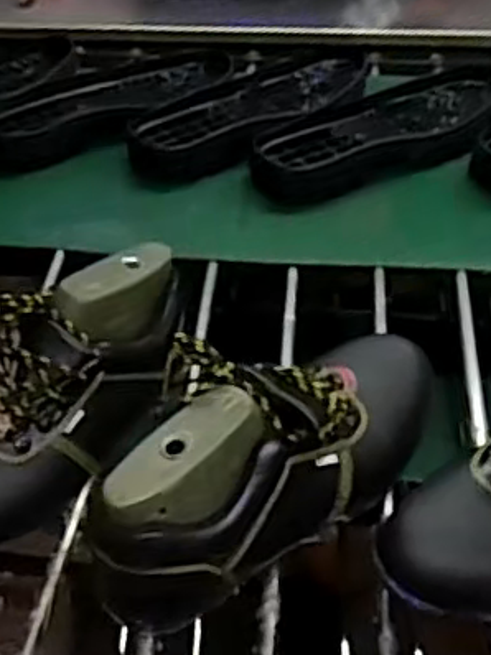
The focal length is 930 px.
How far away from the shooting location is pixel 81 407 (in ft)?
1.991

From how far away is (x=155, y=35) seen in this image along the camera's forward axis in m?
1.133

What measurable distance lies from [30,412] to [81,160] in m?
0.438

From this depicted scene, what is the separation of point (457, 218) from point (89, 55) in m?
0.484

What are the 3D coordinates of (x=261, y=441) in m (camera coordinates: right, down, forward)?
(0.009, 0.067, 0.535)

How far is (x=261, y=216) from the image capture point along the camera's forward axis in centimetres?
88.8

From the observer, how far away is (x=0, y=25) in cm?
112.7

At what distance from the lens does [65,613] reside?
2.642 feet

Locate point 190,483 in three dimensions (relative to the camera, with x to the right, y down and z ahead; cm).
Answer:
(-3.1, 8.6, 50.8)

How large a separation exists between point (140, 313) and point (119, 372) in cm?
4.5

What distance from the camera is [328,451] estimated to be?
579 millimetres

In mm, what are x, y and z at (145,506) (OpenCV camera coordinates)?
(-54, 97, 494)

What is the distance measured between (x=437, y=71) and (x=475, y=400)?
1.638 ft

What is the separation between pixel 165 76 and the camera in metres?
1.051

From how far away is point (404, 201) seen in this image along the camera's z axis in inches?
35.55

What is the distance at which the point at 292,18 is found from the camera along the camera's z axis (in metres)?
1.188

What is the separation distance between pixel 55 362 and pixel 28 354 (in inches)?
0.74
